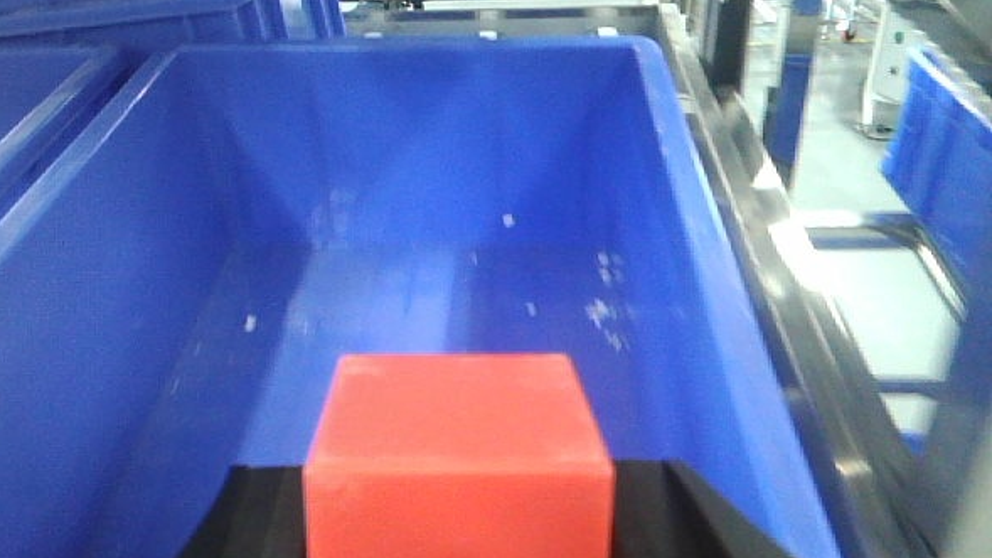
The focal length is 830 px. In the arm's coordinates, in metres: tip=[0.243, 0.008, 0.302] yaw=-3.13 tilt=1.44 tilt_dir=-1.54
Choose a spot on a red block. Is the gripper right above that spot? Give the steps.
Red block: at (458, 474)
Where the gripper would land: (452, 502)
Error right in the image ≈ 0.003 m
Error up in the image ≈ -0.021 m (as if seen from straight overhead; perspective puts the point's pixel above the landing spot)
Image right, in the arm's axes = (cos(yaw), sin(yaw)) = (cos(-3.13), sin(-3.13)) = (-1.000, -0.012)
Image up, in the arm's axes = (-sin(yaw), cos(yaw)) = (0.012, -1.000)
Move = error right × image right + error up × image up = 0.003 × (-1.000, -0.012) + (-0.021) × (0.012, -1.000) = (-0.003, 0.021) m
Goal = tip + move = (0.243, 0.008) + (-0.003, 0.021) = (0.240, 0.029) m
Length of the move = √((-0.003)² + 0.021²) = 0.021 m
Lined up (within 0.02 m)? 0.021 ≥ 0.02, so no
